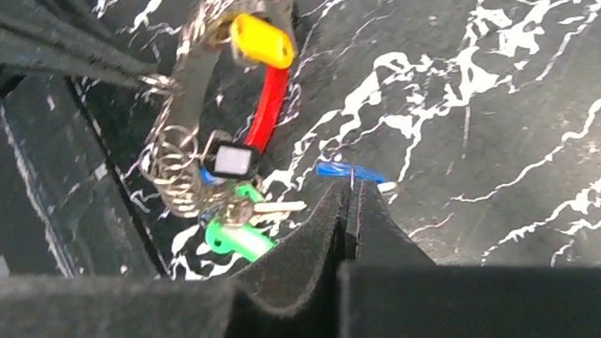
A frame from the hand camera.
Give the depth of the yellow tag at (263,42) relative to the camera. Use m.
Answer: Somewhere near 0.281 metres.
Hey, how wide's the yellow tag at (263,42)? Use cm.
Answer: It's about 2.1 centimetres across.
